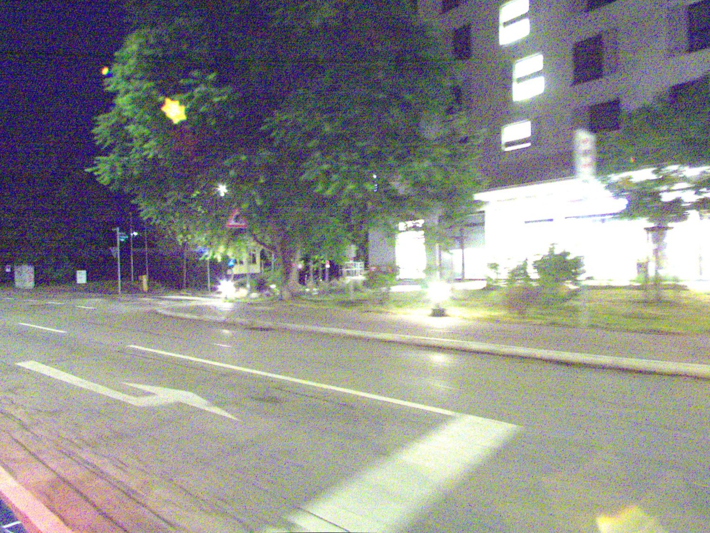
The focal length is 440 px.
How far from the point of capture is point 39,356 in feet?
23.4

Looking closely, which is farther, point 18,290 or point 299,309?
point 18,290

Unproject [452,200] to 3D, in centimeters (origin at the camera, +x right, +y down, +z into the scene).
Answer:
(287, -189, 1333)

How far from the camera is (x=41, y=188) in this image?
29.6 metres

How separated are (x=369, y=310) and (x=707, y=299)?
30.4 ft

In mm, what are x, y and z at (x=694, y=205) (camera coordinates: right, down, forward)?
(8235, -1432, 11316)

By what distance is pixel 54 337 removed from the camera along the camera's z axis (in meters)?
9.21

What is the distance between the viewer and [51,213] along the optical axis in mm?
30945

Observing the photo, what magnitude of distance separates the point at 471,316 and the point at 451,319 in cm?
63

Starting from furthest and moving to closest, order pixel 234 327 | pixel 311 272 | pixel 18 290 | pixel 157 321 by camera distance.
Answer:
pixel 18 290 → pixel 311 272 → pixel 157 321 → pixel 234 327

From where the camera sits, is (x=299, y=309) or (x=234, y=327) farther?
(x=299, y=309)

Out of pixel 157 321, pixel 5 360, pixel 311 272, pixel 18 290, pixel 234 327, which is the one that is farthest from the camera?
pixel 18 290

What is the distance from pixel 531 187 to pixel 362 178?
1095 centimetres

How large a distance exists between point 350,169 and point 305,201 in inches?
95.1

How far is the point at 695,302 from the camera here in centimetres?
1242

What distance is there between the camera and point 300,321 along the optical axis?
10551 mm

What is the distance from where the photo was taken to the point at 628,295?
552 inches

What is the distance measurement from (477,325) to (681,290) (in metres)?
6.98

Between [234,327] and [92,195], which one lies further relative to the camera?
[92,195]

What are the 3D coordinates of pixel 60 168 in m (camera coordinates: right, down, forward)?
(-21.81, -7.07, 31.45)

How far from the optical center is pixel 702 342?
7309 millimetres

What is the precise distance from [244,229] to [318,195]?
3.65 m

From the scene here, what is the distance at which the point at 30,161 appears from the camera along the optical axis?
3218 centimetres
